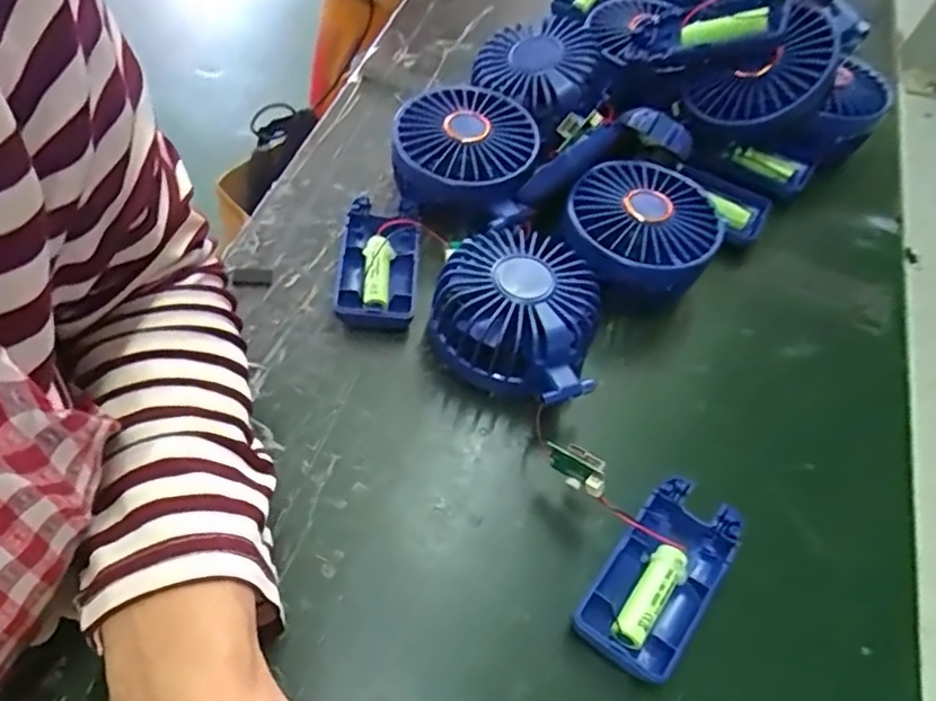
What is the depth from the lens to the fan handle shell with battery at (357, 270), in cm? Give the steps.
Edges: (364, 194), (352, 328)
Real size across the line of sight ~ 7.9 cm
Size in pixels = sqrt((364 - 352)**2 + (328 - 194)**2) = 135 px
Focal length ~ 660 px
Depth = focal length * real size / size in pixels = 660 * 7.9 / 135 = 38.6 cm
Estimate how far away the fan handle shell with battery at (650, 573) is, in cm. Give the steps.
Edges: (724, 504), (621, 670)
Real size across the line of sight ~ 8.9 cm
Size in pixels = sqrt((724 - 621)**2 + (670 - 504)**2) = 195 px
Depth = focal length * real size / size in pixels = 660 * 8.9 / 195 = 30.1 cm
